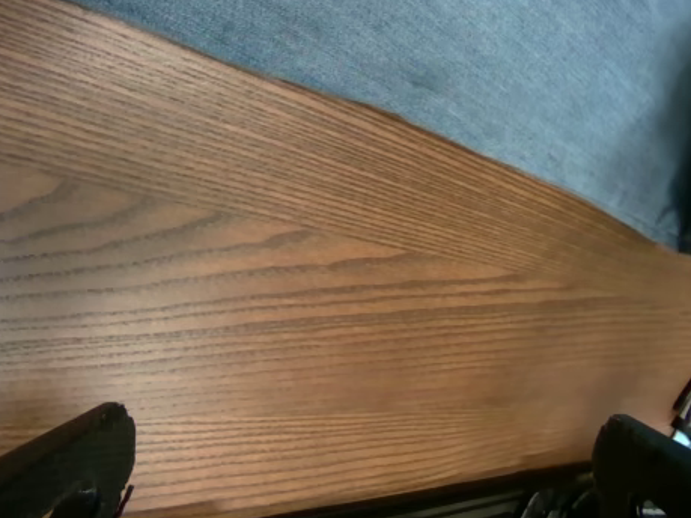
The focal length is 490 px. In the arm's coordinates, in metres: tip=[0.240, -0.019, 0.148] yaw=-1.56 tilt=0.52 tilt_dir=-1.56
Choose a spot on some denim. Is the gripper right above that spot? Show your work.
Denim: at (554, 76)
Spot straight below the gripper: (189, 194)
Error right in the picture ≈ 0.222 m
Error up in the picture ≈ 0.044 m
Picture right, in the arm's axes = (cos(yaw), sin(yaw)) = (cos(-1.56), sin(-1.56)) = (0.011, -1.000)
Picture up, in the arm's axes = (-sin(yaw), cos(yaw)) = (1.000, 0.011)
Move = error right × picture right + error up × picture up = 0.222 × (0.011, -1.000) + 0.044 × (1.000, 0.011) = (0.046, -0.222) m
Target = tip + move = (0.240, -0.019) + (0.046, -0.222) = (0.286, -0.241) m
Length of the move = √(0.046² + (-0.222)²) = 0.227 m
Lined up (within 0.02 m)? 0.227 ≥ 0.02, so no
